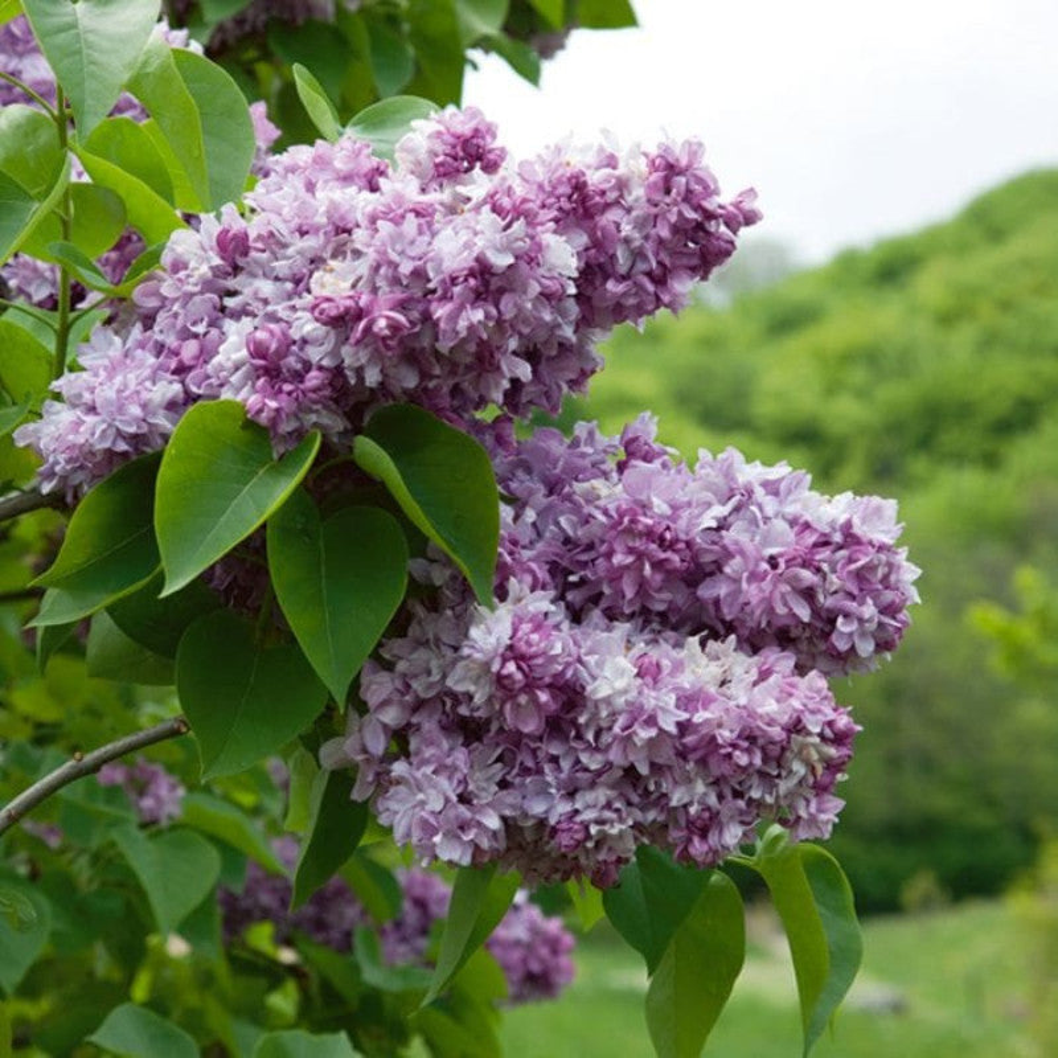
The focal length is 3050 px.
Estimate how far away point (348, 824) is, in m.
0.909
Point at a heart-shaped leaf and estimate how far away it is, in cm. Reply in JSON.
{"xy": [337, 582], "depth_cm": 84.7}
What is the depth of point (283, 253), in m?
0.868
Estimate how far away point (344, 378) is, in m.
0.848
